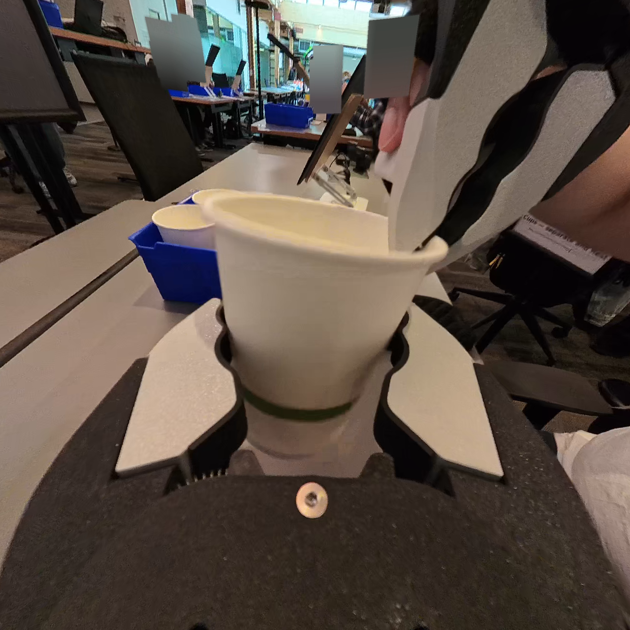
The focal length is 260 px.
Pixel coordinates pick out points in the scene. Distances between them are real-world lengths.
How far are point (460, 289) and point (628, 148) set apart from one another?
1.53m

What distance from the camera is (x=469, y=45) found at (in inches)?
3.19

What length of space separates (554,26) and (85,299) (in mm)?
513

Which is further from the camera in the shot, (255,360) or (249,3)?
(249,3)

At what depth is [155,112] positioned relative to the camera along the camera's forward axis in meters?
1.05

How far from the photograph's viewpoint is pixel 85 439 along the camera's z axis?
6.2 centimetres

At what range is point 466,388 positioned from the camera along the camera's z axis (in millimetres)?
79

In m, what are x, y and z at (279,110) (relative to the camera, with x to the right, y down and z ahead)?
(-0.228, -1.302, 1.680)

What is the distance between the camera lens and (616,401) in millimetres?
1222

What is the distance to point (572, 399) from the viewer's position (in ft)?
1.57

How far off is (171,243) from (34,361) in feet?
0.66

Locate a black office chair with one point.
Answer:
(532,306)

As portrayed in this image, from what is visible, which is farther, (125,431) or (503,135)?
(503,135)

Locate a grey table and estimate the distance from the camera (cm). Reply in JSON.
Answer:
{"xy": [68, 358], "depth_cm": 30.5}

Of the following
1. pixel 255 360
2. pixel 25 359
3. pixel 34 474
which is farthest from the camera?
pixel 25 359

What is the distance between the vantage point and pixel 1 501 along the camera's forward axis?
0.664ft

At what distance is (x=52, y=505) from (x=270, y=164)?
4.783 feet

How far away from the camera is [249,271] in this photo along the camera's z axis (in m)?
0.07

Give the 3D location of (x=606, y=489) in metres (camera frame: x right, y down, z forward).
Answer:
(0.338, 0.203, 0.306)
